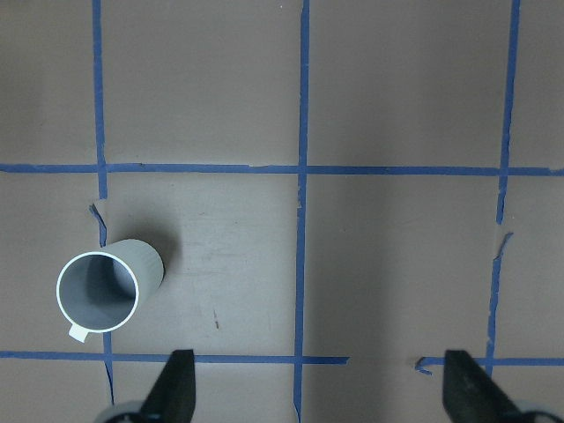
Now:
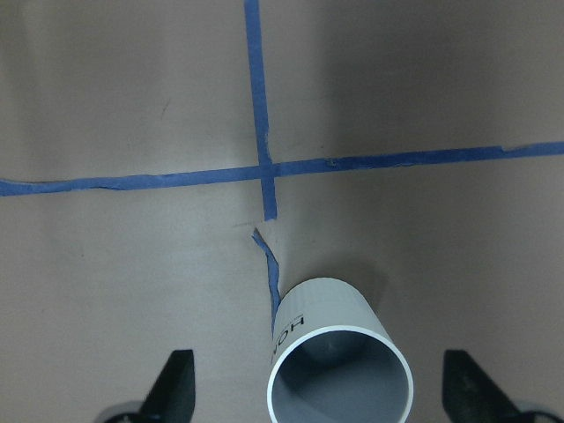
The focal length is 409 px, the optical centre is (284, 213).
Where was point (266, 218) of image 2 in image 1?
[100, 198]
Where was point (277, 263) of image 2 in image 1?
[105, 228]
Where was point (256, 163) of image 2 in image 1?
[96, 162]
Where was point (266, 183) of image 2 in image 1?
[101, 176]
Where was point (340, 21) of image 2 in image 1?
[150, 81]
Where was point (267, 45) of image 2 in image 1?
[106, 92]
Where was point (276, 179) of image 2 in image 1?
[108, 173]
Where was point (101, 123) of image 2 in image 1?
[2, 130]
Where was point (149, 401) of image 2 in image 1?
on the gripper
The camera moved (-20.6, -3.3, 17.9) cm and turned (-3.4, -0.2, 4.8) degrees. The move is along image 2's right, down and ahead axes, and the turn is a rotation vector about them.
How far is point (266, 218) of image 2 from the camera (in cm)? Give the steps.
Match in image 1: (100, 198)
Lens distortion: small
Without the rotation = (100, 198) rotated by (3.4, 0.2, -4.8) degrees = (100, 189)
Disparity in x = 100 - 266 = -166 px
Pixels from centre = 100 - 284 = -184 px
Depth = (focal length * move right - pixels from centre * move ahead) / disparity = (409 * (-20.6) - (-184) * 17.9) / (-166) = (-8425.4 - (-3293.6)) / (-166) = -5131.8 / (-166) = 30.9 cm
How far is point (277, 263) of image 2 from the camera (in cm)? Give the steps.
Match in image 1: (105, 228)
Lens distortion: small
Without the rotation = (105, 228) rotated by (3.4, 0.2, -4.8) degrees = (108, 219)
Disparity in x = 108 - 277 = -169 px
Pixels from centre = 108 - 284 = -176 px
Depth = (focal length * move right - pixels from centre * move ahead) / disparity = (409 * (-20.6) - (-176) * 17.9) / (-169) = (-8425.4 - (-3150.4)) / (-169) = -5275 / (-169) = 31.2 cm
